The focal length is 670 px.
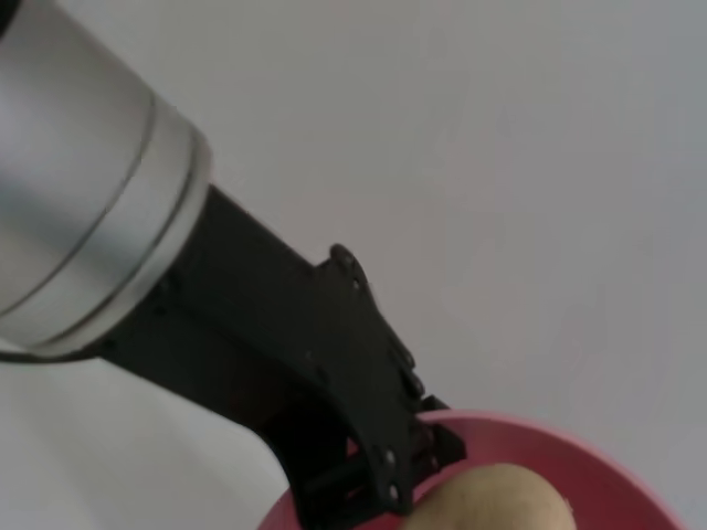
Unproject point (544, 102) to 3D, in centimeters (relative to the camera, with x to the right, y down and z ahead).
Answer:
(10.9, -9.8, 39.9)

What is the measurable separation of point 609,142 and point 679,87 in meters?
0.045

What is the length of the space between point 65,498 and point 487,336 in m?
0.262

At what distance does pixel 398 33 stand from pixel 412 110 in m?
0.051

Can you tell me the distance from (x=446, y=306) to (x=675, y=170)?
0.533 ft

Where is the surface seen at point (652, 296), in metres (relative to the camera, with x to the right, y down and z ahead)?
(0.165, 0.017, 0.382)

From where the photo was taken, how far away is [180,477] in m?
0.388

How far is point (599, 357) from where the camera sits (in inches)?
15.79

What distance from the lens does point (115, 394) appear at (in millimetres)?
415

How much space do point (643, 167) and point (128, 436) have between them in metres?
0.332

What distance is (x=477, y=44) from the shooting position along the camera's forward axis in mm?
415

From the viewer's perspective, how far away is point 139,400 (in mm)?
420

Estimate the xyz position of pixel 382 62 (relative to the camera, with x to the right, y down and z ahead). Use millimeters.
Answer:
(15, -138, 453)

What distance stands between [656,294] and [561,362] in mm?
70

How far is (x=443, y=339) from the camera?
1.501 ft

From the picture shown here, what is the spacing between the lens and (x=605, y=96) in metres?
0.380

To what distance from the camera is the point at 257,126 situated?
0.516 m

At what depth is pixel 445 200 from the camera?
0.443 metres
